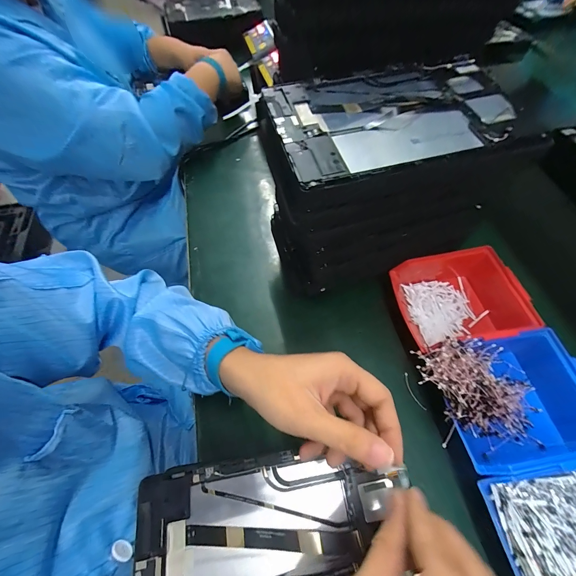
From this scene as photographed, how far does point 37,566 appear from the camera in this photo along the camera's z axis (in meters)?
0.197

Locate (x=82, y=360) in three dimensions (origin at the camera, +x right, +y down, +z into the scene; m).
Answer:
(-0.206, 0.073, 0.285)

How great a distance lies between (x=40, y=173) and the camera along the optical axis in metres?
0.517

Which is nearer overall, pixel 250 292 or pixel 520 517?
pixel 520 517

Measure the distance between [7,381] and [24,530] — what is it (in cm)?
10.5

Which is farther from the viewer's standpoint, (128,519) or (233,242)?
(233,242)

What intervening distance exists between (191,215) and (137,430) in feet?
1.133

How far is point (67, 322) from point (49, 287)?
0.130 ft

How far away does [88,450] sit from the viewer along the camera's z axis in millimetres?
293

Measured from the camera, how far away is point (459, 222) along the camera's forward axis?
13.63 inches

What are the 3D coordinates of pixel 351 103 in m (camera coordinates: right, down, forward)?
(0.064, -0.186, 0.286)

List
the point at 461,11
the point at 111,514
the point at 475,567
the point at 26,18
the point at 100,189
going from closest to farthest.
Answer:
the point at 475,567
the point at 111,514
the point at 461,11
the point at 26,18
the point at 100,189

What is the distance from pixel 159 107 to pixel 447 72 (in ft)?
1.440

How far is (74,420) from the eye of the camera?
0.862ft

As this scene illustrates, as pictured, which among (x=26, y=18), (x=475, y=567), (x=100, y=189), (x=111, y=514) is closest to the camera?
(x=475, y=567)

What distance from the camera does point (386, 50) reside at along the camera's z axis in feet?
1.067

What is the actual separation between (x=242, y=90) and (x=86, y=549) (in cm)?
75.2

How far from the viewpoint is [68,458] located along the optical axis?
0.271m

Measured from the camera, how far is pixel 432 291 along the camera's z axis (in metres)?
0.406

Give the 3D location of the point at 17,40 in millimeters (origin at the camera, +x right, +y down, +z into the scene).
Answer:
(-362, -332, 380)

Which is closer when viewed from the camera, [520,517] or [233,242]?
[520,517]

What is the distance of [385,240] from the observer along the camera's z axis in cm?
32.0

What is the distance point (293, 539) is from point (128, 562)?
0.157 m
